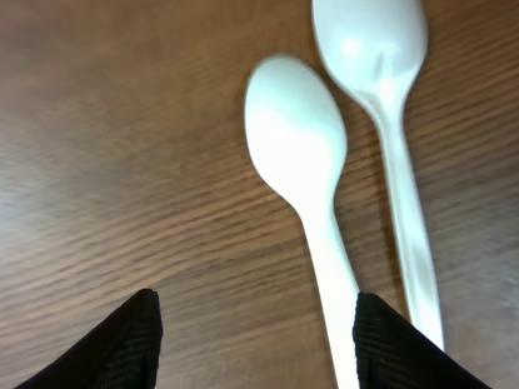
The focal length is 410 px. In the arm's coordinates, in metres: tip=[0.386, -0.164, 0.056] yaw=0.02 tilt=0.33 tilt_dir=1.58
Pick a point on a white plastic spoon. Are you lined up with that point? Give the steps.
White plastic spoon: at (294, 124)
Spot straight below the gripper: (256, 237)
Error right in the image ≈ 0.013 m
Error up in the image ≈ 0.044 m
Image right, in the arm's axes = (cos(yaw), sin(yaw)) = (cos(0.02), sin(0.02)) = (1.000, 0.020)
Image up, in the arm's axes = (-sin(yaw), cos(yaw)) = (-0.020, 1.000)
Move = error right × image right + error up × image up = 0.013 × (1.000, 0.020) + 0.044 × (-0.020, 1.000) = (0.012, 0.044) m
Target = tip + move = (0.386, -0.164) + (0.012, 0.044) = (0.398, -0.120) m
Length of the move = √(0.012² + 0.044²) = 0.046 m
Lined up (within 0.02 m)? 0.046 ≥ 0.02, so no
